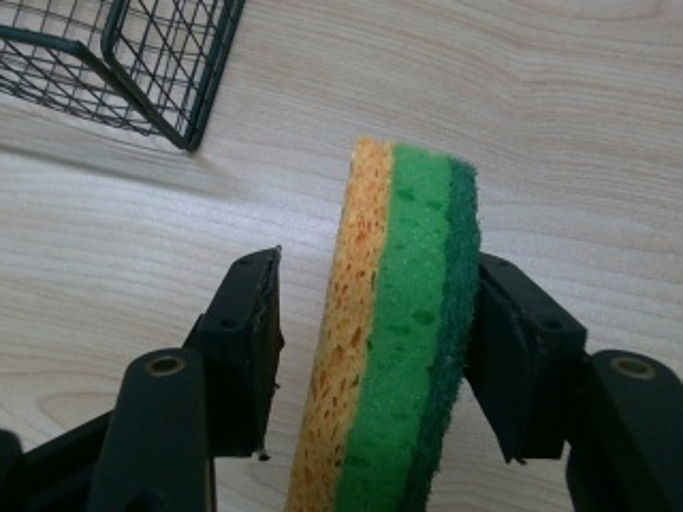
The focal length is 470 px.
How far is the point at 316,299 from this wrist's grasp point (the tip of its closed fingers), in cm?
7.3

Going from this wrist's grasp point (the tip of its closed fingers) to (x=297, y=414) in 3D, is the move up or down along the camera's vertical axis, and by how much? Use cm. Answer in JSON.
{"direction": "down", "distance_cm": 5.5}

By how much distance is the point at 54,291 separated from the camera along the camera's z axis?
0.616 feet

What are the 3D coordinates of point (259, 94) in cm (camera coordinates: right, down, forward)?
(-3.5, -6.8, 19.4)

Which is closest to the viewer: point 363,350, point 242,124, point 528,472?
point 363,350

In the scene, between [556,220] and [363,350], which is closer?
[363,350]

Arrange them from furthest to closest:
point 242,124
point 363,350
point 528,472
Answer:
point 242,124, point 528,472, point 363,350

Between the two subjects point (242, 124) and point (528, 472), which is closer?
point (528, 472)

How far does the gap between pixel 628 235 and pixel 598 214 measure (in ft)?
0.04

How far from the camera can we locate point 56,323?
0.19 meters

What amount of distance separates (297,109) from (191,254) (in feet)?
0.24

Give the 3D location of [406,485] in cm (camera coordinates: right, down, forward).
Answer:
(1.2, 4.2, 8.5)

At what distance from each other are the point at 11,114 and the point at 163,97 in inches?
2.73

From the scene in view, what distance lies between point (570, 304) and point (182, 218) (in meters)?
0.16

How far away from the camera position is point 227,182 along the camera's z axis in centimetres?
19.0

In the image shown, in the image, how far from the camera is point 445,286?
0.288 ft

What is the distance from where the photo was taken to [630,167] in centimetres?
18.3

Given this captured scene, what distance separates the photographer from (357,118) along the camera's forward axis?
0.19 metres

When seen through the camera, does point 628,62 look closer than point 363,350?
No

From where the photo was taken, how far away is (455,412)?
0.574 ft

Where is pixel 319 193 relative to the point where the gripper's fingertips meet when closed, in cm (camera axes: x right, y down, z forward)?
(-1.5, -3.2, 7.5)

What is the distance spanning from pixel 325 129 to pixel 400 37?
0.05 metres

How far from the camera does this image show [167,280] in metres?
0.19

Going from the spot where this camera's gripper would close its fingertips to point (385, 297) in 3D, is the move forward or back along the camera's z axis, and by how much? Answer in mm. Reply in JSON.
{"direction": "back", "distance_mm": 25}

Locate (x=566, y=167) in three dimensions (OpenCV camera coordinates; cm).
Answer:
(8.9, -3.5, 18.5)

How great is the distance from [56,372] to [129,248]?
5.8 centimetres

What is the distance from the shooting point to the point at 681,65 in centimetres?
18.8
